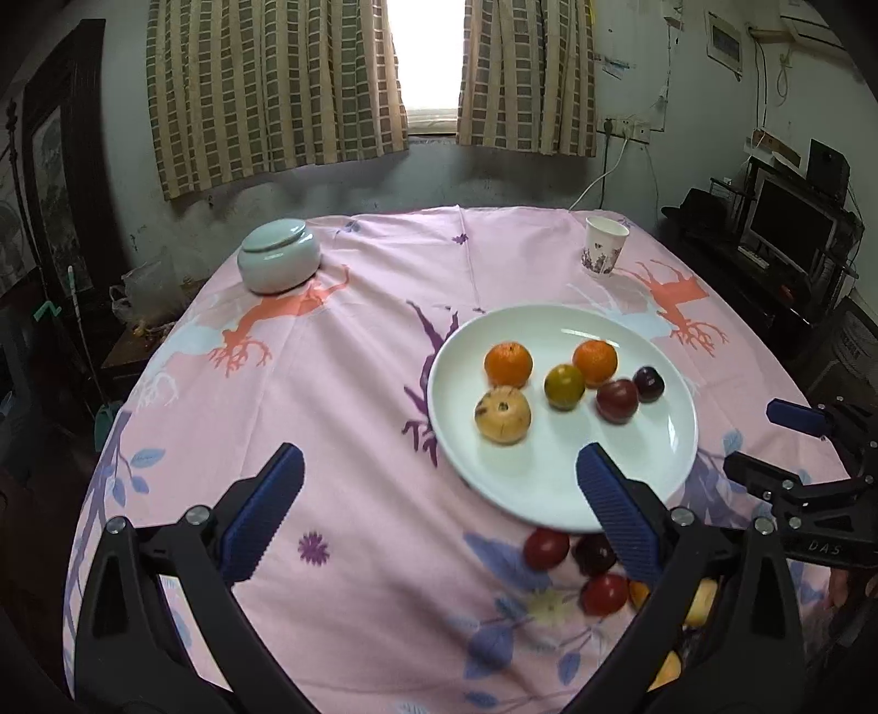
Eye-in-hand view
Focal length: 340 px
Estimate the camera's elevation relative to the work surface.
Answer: 0.244 m
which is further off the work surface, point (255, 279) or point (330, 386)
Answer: Point (255, 279)
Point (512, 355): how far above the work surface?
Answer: 0.035 m
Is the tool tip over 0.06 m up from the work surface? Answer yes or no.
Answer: Yes
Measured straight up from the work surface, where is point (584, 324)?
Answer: 0.017 m
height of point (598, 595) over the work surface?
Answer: 0.021 m
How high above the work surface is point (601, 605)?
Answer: 0.017 m
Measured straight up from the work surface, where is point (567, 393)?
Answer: 0.027 m
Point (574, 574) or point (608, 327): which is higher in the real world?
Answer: Point (608, 327)
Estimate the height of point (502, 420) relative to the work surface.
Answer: 0.030 m
